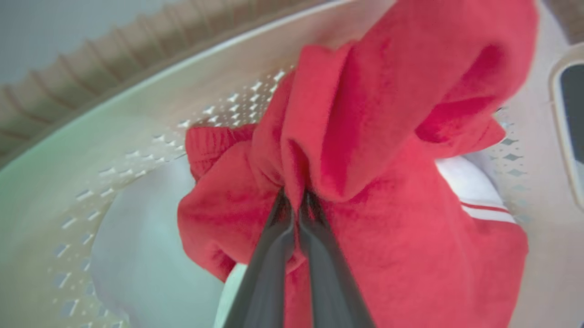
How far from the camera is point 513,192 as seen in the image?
0.513 ft

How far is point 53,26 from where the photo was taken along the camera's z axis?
0.425 ft
